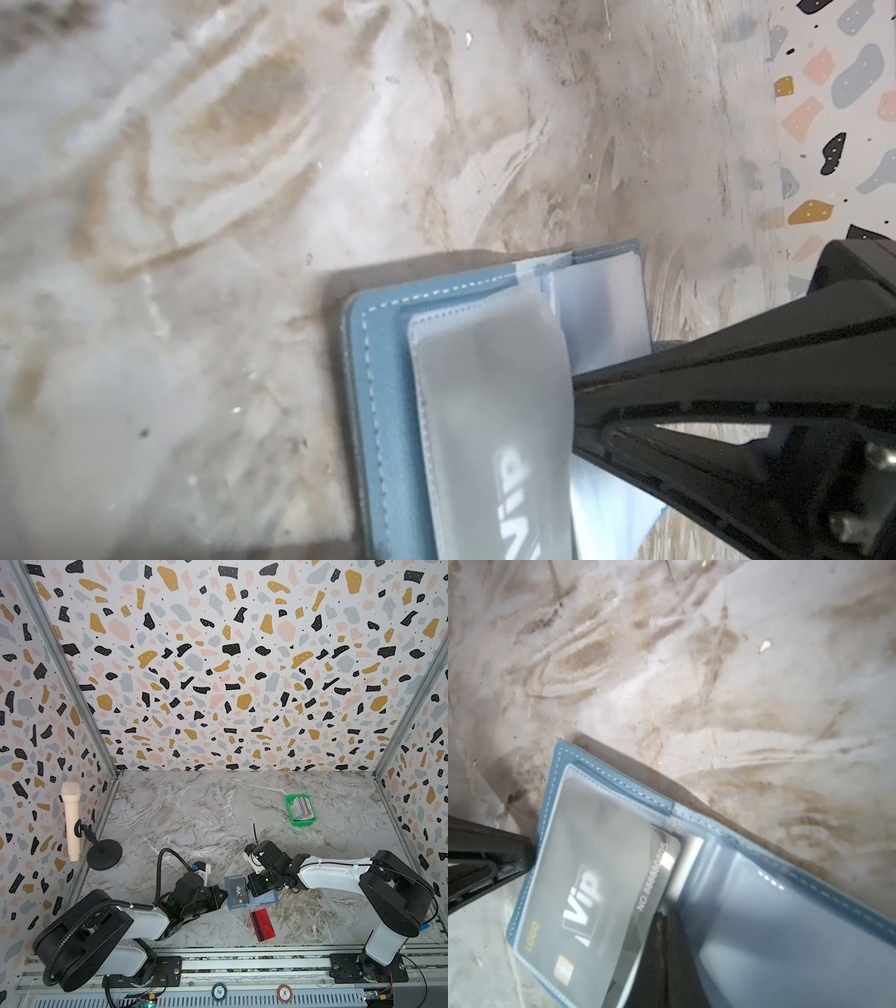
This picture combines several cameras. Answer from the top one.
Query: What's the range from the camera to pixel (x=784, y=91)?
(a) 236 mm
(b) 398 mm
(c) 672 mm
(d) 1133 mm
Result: (c)
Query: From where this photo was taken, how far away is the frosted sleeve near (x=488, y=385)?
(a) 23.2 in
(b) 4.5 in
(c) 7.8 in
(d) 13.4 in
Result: (b)
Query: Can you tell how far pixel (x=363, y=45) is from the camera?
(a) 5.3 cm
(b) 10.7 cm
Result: (b)
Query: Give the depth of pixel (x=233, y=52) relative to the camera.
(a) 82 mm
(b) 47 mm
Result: (a)
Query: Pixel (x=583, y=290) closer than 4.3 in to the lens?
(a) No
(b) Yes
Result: (a)
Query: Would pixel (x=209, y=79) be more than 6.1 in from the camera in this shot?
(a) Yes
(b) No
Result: (b)
